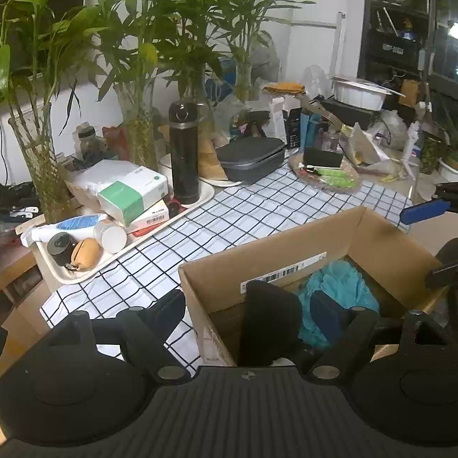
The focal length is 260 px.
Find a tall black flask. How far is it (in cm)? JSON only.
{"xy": [184, 151], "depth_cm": 53.9}
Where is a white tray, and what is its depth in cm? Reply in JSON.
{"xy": [101, 260], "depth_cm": 43.7}
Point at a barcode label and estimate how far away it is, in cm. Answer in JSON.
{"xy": [285, 271], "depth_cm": 31.3}
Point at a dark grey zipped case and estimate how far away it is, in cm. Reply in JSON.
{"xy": [250, 158], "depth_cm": 65.7}
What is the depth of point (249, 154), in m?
0.68
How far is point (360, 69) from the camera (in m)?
1.16
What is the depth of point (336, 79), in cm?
82.4
